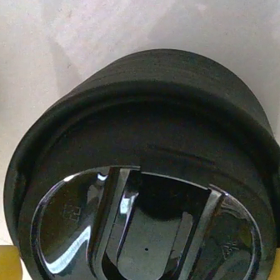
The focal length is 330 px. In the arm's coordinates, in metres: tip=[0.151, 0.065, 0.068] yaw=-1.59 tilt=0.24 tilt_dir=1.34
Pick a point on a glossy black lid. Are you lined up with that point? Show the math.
Glossy black lid: pixel (142, 221)
Going straight down, the gripper lands at: (145, 262)
Error right in the image: about 0.000 m
Error up in the image: about 0.018 m
Image right, in the arm's axes = (cos(yaw), sin(yaw)) = (cos(-1.59), sin(-1.59)) = (-0.019, -1.000)
Image up, in the arm's axes = (-sin(yaw), cos(yaw)) = (1.000, -0.019)
Move = error right * image right + error up * image up = 0.000 * (-0.019, -1.000) + 0.018 * (1.000, -0.019) = (0.018, 0.000) m
Goal = tip + move = (0.151, 0.065) + (0.018, 0.000) = (0.169, 0.065) m
Length of the move = sqrt(0.018^2 + 0.000^2) = 0.018 m
Lined up (within 0.02 m)? 0.018 < 0.02, so yes
